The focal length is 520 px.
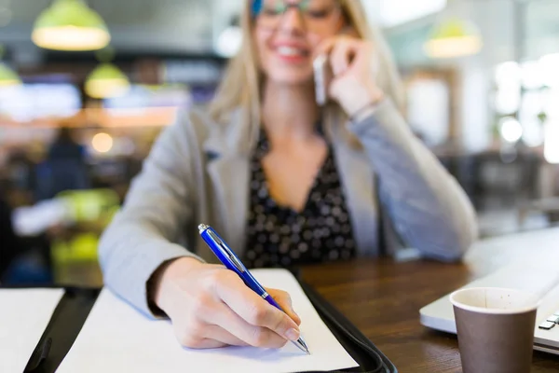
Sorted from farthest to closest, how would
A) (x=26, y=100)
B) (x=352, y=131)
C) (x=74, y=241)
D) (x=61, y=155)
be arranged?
1. (x=26, y=100)
2. (x=61, y=155)
3. (x=74, y=241)
4. (x=352, y=131)

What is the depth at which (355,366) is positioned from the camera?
1.82 feet

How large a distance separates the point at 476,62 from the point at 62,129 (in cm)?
602

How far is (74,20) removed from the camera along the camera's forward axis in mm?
4582

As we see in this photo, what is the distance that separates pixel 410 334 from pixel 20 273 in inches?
106

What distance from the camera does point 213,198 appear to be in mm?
1274

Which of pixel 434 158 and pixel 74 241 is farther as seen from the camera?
pixel 74 241

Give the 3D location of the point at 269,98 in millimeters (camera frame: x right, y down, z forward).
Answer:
(-26, -236, 1394)

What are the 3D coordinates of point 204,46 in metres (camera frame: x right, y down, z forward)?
(-1.34, -2.50, 9.27)

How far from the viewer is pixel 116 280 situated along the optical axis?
2.67 ft

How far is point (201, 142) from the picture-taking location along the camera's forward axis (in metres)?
1.29

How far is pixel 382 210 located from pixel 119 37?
336 inches

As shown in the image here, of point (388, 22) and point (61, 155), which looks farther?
point (388, 22)

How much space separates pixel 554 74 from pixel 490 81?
38.3 inches

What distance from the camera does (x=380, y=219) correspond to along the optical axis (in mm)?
1359

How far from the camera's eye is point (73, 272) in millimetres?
3352

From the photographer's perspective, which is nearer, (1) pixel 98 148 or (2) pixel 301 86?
(2) pixel 301 86

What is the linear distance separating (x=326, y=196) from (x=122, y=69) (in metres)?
8.41

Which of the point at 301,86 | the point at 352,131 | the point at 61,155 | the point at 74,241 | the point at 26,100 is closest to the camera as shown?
the point at 352,131

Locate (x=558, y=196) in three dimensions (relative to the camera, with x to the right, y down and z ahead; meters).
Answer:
(3.14, 0.11, 5.86)

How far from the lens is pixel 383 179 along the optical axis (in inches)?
47.2

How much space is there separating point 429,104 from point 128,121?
5.17m

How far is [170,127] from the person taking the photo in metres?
1.31
